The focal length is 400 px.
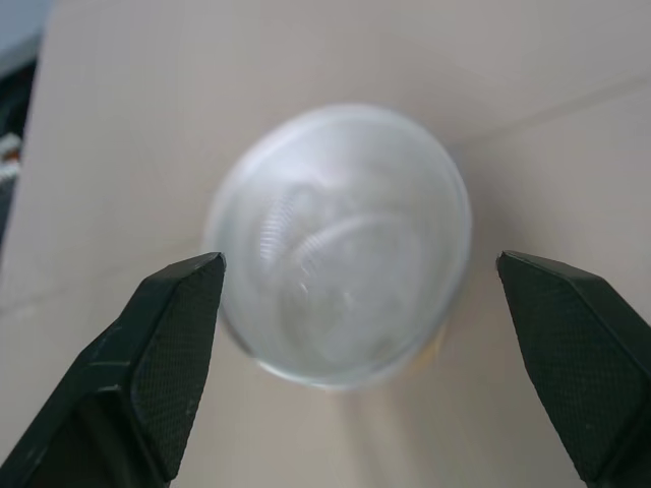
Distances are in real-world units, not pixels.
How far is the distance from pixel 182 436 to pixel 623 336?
75mm

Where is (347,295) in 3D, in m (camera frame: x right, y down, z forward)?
(0.009, 0.021, 0.167)

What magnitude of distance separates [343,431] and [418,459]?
3.3 centimetres

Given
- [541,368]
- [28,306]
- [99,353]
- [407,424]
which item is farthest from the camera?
[28,306]

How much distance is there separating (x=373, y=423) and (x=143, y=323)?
0.420 ft

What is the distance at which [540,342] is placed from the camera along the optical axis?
81mm

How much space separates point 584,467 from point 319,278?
118mm

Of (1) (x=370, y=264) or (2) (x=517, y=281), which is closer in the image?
(2) (x=517, y=281)

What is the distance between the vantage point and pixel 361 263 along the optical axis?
0.561 feet

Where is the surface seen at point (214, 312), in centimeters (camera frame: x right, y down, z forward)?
(-2.5, 1.5, 9.0)

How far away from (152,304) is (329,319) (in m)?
0.10

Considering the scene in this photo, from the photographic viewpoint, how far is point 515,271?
0.09 meters

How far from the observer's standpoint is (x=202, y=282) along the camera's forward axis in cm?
8.4

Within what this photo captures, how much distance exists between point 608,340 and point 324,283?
0.12 metres

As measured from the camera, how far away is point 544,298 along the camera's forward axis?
81 millimetres

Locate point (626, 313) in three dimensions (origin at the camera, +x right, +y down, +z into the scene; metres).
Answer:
(0.050, 0.012, 0.066)

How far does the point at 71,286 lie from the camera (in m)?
0.27

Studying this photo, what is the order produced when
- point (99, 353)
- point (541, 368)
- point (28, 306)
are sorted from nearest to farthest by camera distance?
1. point (99, 353)
2. point (541, 368)
3. point (28, 306)

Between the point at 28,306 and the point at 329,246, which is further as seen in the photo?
the point at 28,306

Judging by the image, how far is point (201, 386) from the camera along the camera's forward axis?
0.08m

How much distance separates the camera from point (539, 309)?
8.2cm

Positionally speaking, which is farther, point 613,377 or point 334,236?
point 334,236

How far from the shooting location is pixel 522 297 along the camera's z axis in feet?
0.29
